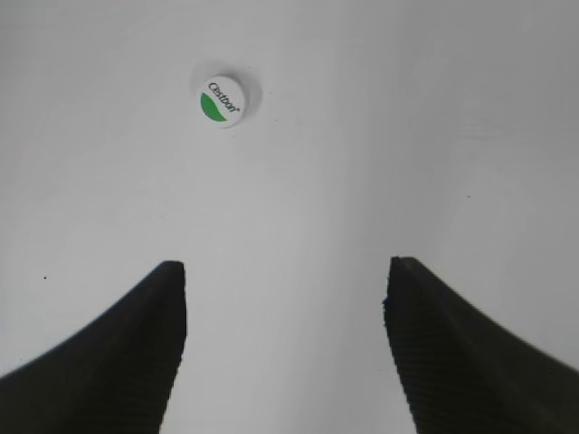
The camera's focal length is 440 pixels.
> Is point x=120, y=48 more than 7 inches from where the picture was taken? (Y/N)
Y
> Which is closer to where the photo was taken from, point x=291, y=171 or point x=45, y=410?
point x=45, y=410
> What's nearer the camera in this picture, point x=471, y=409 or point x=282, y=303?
point x=471, y=409
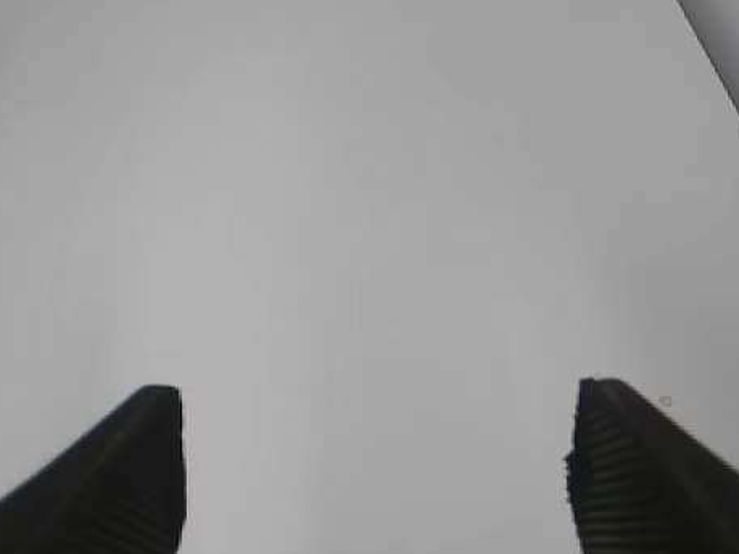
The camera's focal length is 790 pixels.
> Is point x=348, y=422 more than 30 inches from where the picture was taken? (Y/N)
N
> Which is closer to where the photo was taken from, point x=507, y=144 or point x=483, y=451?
point x=483, y=451
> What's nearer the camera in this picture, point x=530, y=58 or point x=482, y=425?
point x=482, y=425
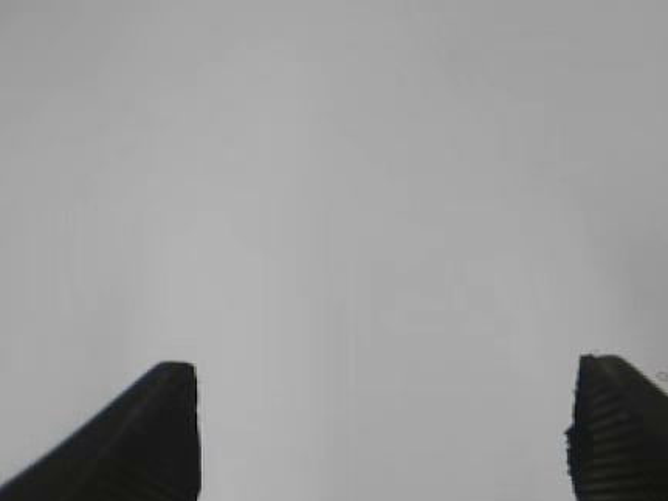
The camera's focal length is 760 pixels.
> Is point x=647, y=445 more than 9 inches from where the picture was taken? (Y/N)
N
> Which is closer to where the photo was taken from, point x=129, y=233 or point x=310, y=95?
point x=129, y=233
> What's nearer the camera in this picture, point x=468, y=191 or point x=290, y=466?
point x=290, y=466
